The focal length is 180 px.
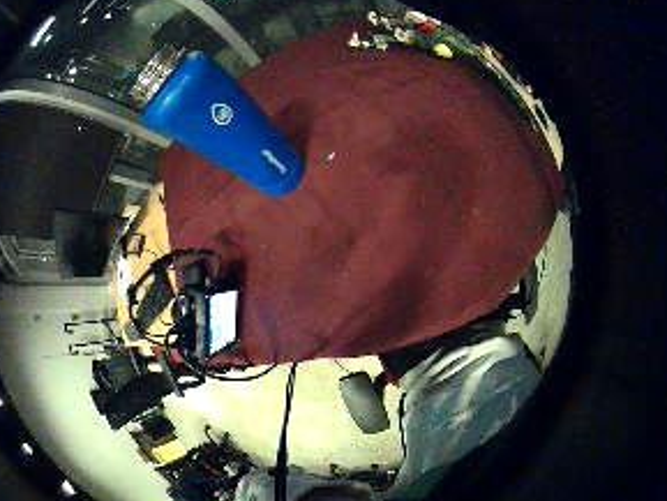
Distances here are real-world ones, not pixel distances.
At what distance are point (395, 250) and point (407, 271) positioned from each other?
37mm

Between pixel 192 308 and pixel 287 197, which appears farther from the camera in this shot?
pixel 287 197

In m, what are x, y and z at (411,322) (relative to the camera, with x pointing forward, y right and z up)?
(0.271, 0.129, -0.110)

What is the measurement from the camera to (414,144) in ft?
0.96

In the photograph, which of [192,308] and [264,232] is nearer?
[192,308]

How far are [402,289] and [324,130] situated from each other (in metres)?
0.32

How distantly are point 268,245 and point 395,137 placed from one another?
0.32 meters

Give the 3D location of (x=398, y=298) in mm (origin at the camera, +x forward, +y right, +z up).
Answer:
(279, 103, -74)

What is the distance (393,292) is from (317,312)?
128mm

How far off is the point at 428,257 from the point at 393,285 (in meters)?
0.07

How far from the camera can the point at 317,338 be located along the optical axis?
29.4 cm

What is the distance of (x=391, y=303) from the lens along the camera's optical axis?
0.920 feet

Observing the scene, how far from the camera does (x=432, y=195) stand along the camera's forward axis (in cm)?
28.2

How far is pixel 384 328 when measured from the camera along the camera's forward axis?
0.28 meters

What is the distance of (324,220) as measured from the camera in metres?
0.31

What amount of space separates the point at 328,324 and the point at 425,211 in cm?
24.3

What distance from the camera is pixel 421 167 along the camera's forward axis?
28.8 centimetres

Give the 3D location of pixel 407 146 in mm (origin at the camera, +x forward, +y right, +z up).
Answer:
(294, 143, 181)

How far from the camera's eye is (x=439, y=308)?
0.875 feet

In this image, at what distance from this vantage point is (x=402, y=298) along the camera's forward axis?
278 millimetres
